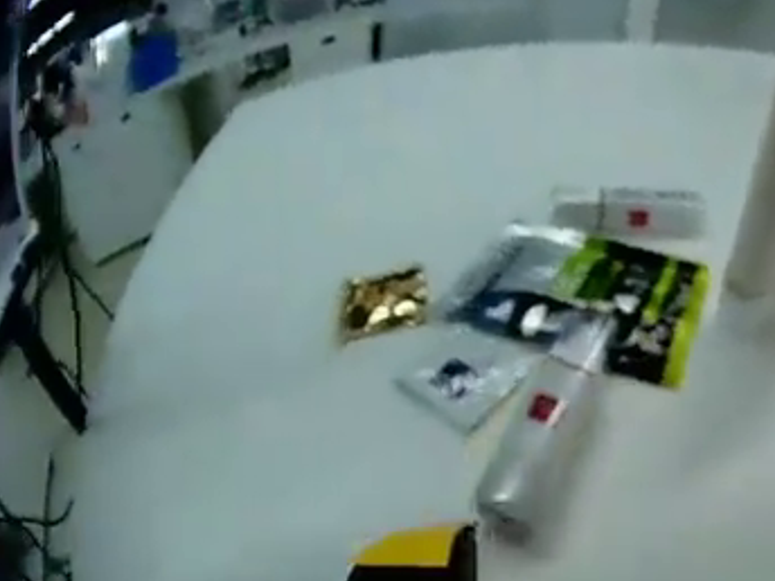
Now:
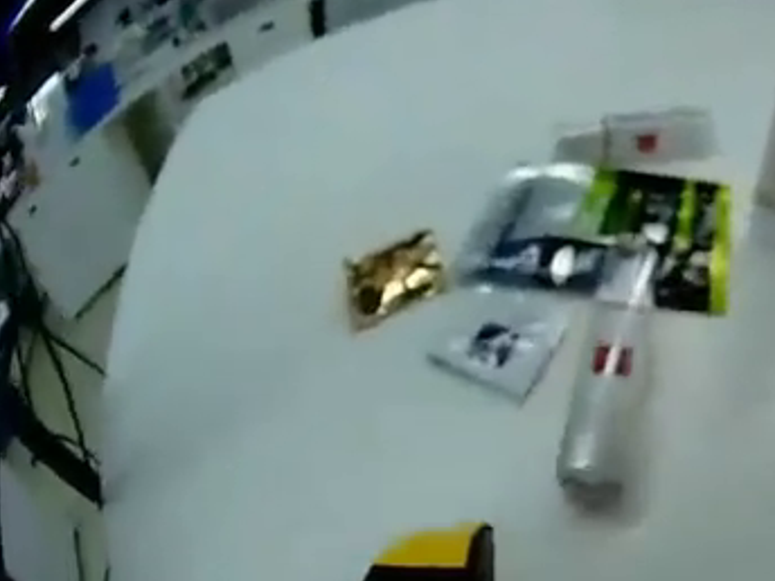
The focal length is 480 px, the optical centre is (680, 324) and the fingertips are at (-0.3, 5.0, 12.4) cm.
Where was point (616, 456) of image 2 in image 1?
[538, 496]
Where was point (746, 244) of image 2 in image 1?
[713, 326]
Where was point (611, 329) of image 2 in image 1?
[559, 385]
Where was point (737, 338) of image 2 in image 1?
[687, 412]
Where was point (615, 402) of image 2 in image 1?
[548, 449]
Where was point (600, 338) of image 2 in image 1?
[542, 390]
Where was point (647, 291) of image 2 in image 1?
[600, 356]
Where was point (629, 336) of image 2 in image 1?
[575, 394]
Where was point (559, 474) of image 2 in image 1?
[480, 503]
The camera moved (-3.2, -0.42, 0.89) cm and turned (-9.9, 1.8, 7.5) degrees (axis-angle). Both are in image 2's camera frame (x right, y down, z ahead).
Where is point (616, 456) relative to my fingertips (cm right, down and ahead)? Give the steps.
Match in image 1: (538, 496)
Lens distortion: too large to triangulate
Depth ≈ 17.4 cm
Right of the camera ≈ -2.4 cm
Down from the camera ≈ 5.0 cm
From the fingertips = (right, down, depth) − fingertips = (-2.4, 5.0, 17.4) − (-0.3, 5.0, 12.4) = (-2.1, 0.0, 5.0) cm
Between the fingers? no
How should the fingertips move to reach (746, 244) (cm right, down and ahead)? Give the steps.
Match in image 1: (713, 326)
Lens distortion: small
With the camera's turn undone = (713, 326) rotated by (9.9, -1.8, -7.5) degrees = (693, 239)
Parallax in x = 693 − 746 = -53 px
Pixels from centre = 693 − 680 = 13 px
Depth = (focal length × move right − pixels from centre × move ahead) ÷ parallax = (480 × (-3.2) − 13 × 0.89) ÷ (-53) = (-1536 − 11.57) ÷ (-53) = -1547.57 ÷ (-53) = 29.2 cm
Right of the camera = (x − centre x) × depth ÷ focal length = (746 − 680) × 29.2 ÷ 480 = 4.0 cm
Down from the camera = (y − centre y) × depth ÷ focal length = (244 − 324) × 29.2 ÷ 480 = -4.9 cm
From the fingertips = (right, down, depth) − fingertips = (4.0, -4.9, 29.2) − (-0.3, 5.0, 12.4) = (4.3, -9.9, 16.8) cm
Between the fingers? no
